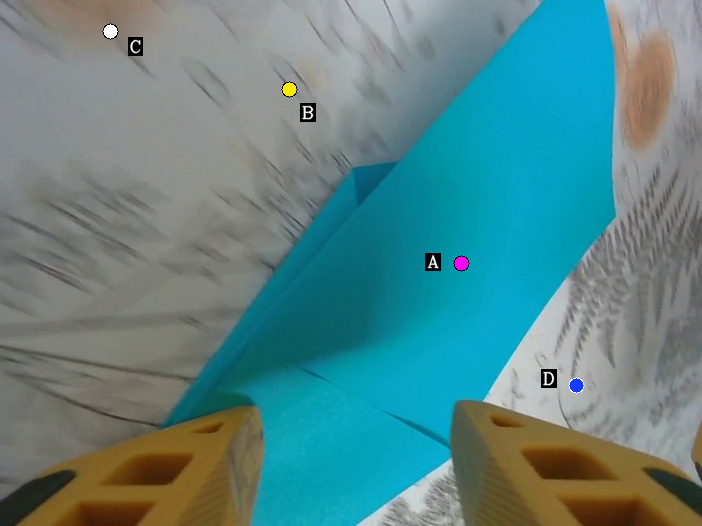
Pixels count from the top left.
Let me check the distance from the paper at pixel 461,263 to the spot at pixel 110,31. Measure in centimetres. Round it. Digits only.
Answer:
9
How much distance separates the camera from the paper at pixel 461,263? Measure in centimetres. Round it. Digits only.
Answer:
12
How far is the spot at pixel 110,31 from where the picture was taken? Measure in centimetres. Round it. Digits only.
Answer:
6
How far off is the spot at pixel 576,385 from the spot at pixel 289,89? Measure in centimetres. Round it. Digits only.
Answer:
18
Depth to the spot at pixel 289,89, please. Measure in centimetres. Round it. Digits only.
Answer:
8
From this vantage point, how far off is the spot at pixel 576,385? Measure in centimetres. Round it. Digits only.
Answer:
19
